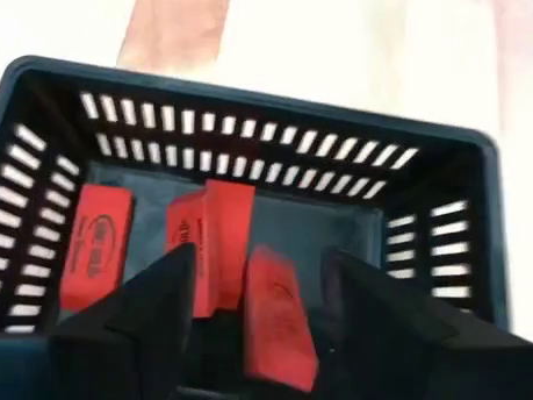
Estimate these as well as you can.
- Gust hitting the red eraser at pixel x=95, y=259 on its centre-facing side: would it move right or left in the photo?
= left
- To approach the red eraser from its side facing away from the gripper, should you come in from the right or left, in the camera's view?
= left
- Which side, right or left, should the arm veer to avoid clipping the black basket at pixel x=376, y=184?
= left
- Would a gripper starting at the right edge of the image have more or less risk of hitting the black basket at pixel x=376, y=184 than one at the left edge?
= more
